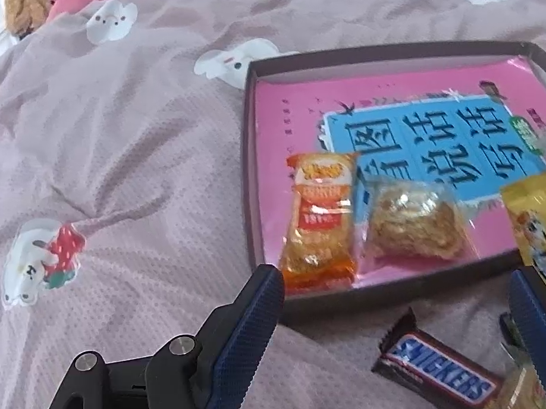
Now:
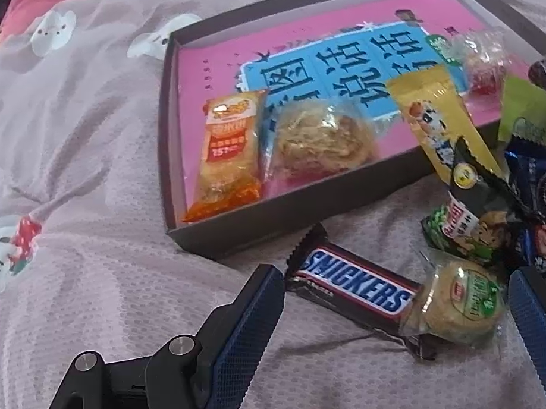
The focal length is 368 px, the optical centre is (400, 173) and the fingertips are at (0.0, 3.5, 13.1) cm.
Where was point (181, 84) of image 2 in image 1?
[258, 122]
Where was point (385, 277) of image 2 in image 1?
[470, 368]
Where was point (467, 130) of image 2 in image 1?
out of view
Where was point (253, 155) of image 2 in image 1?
[348, 229]
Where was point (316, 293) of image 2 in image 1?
[405, 377]
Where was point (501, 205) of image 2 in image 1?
out of view
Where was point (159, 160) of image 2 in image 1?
[243, 213]
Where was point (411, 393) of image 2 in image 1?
out of view
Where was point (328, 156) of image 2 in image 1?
[425, 243]
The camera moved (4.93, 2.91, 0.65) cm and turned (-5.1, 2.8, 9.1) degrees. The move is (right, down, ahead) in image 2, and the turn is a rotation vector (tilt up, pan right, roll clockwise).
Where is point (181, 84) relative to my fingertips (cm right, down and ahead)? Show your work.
Same point in image 1: (258, 122)
Lens distortion: too large to triangulate
Estimated depth ≈ 26.6 cm
Right of the camera ≈ -18.6 cm
Down from the camera ≈ -7.6 cm
Offset = (right, down, depth) - fingertips = (-18.6, -7.6, 26.6) - (0.0, 3.5, 13.1) = (-18.6, -11.1, 13.5) cm
Would closing now pinch that exact spot? no
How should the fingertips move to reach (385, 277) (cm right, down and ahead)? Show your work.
Same point in image 1: (470, 368)
Lens distortion: too large to triangulate
Estimated depth ≈ 17.2 cm
Right of the camera = (x - centre x) · depth / focal length = (385 - 400) · 17.2 / 368 = -0.7 cm
Down from the camera = (y - centre y) · depth / focal length = (277 - 173) · 17.2 / 368 = 4.9 cm
Offset = (right, down, depth) - fingertips = (-0.7, 4.9, 17.2) - (0.0, 3.5, 13.1) = (-0.7, 1.4, 4.1) cm
Would closing now pinch that exact spot? no
